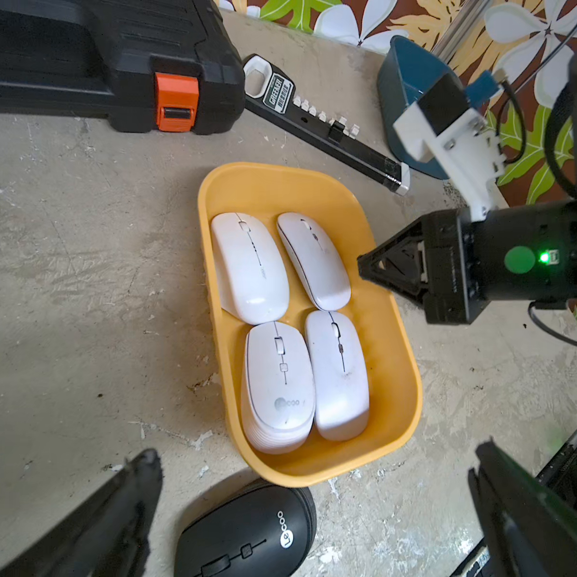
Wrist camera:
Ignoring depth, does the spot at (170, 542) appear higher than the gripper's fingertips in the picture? no
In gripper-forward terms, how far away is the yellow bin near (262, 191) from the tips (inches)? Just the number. 10.2
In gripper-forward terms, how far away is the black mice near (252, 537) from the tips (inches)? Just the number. 2.2
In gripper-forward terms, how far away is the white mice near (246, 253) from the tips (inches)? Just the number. 8.0
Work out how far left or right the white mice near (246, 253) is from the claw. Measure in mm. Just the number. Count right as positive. -69
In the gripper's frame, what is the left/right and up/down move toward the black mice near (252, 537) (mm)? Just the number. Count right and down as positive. -47, 146
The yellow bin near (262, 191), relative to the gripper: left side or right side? left
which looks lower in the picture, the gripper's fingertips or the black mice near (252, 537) the black mice near (252, 537)
